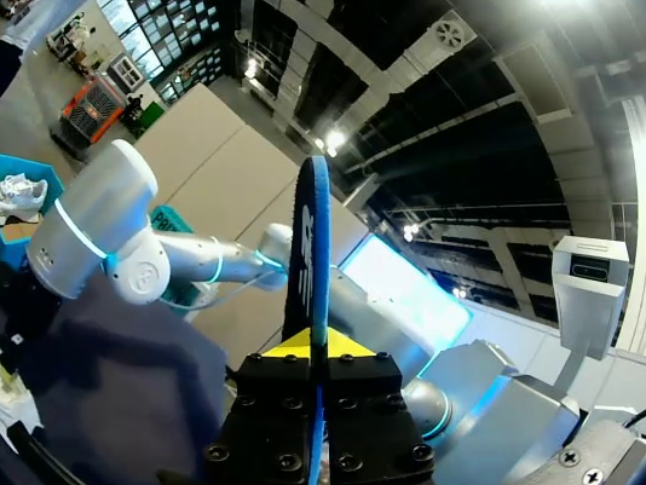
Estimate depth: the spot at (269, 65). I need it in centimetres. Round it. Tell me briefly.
579 centimeters or so.
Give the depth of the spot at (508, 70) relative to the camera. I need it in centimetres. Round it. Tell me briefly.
236 centimeters, roughly.
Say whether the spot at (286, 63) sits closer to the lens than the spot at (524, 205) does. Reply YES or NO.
NO
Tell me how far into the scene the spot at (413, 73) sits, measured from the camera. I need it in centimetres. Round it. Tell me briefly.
Maybe 345 centimeters.
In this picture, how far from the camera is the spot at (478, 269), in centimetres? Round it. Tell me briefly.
Roughly 637 centimeters.
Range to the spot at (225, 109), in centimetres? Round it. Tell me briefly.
About 217 centimeters.
